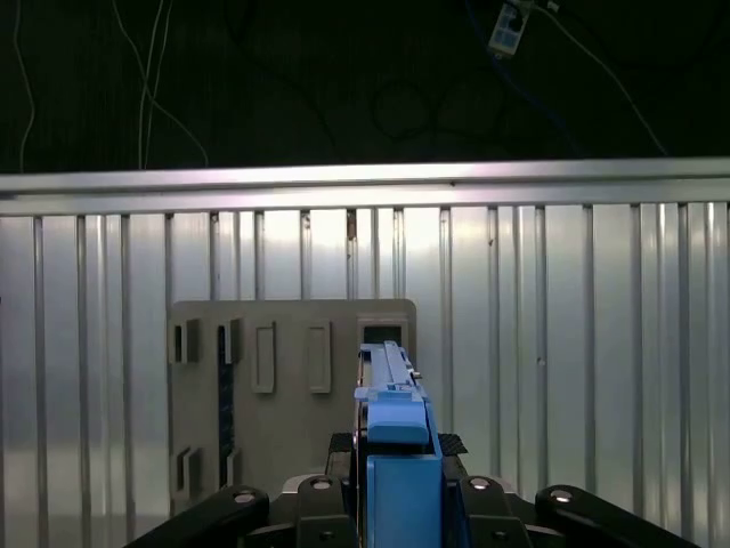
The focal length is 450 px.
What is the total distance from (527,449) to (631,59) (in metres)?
1.224

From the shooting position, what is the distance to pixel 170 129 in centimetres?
123.8

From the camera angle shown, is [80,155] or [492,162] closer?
[492,162]

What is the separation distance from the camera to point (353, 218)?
39.0 cm

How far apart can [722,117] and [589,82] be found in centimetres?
35.9

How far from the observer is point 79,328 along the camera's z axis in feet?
1.297

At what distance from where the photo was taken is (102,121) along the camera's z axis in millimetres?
1249

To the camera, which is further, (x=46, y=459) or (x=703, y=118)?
(x=703, y=118)

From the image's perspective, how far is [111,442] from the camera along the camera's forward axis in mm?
393

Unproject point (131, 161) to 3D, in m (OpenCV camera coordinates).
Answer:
(-0.641, -0.330, 1.244)

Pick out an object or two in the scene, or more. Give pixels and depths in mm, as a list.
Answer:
- slatted table (570, 378): 379 mm

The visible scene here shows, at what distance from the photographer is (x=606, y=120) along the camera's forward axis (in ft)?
3.889

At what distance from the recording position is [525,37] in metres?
1.190

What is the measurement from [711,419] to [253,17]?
1.334 meters

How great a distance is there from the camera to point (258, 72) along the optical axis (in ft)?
4.018

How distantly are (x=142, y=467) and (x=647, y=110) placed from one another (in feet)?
4.514

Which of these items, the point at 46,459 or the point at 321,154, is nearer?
the point at 46,459

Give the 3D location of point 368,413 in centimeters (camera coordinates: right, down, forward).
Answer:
(0.2, 4.0, 13.7)
